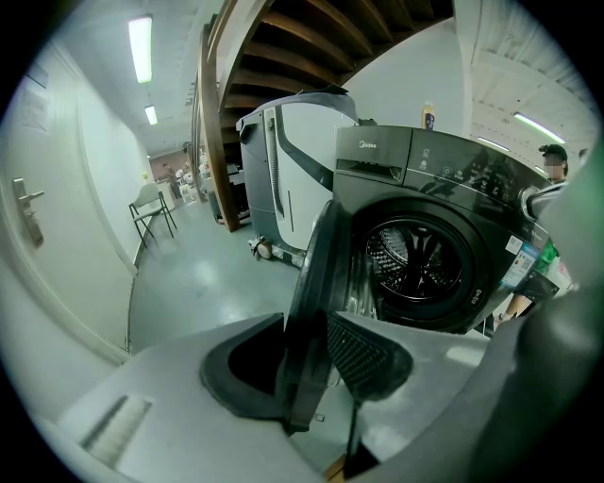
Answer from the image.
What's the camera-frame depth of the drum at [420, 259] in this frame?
About 67.4 cm.
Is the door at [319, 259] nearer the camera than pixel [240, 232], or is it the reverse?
The door at [319, 259].
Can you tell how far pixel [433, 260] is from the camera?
Maybe 62.0 cm.
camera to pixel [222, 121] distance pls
102.3 cm from the camera.
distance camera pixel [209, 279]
98.4 cm or so.
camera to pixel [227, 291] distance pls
Its depth is about 90.2 cm.
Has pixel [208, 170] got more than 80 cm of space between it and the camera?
Yes.
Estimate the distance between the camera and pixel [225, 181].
I'd estimate 124.8 cm.
